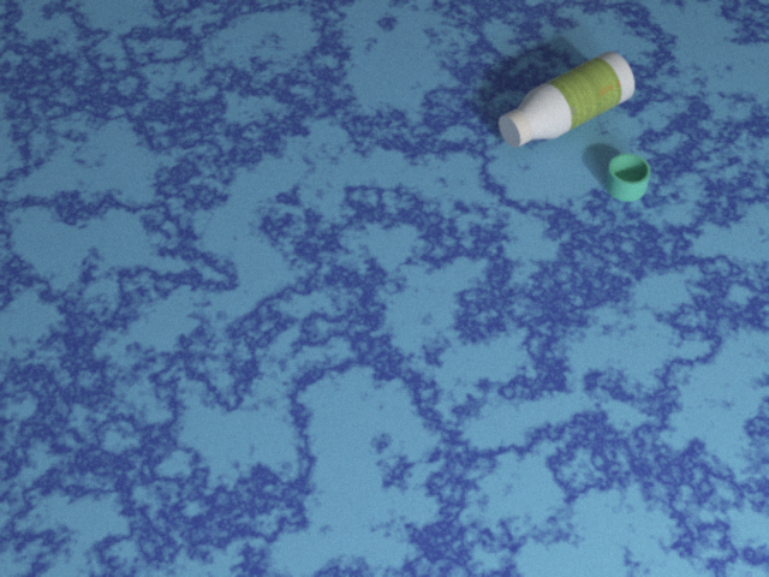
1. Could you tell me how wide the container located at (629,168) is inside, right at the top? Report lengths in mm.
30
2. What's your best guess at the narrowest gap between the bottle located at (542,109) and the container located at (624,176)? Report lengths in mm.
49
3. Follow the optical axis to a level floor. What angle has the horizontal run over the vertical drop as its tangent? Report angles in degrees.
36
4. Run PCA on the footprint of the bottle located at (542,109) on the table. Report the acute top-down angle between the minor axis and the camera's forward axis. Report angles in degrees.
34
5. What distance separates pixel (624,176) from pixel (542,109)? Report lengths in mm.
90
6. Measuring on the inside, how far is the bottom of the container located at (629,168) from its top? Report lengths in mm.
19
